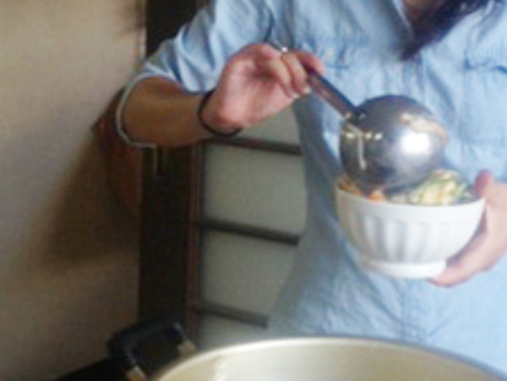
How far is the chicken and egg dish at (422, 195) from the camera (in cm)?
134.9
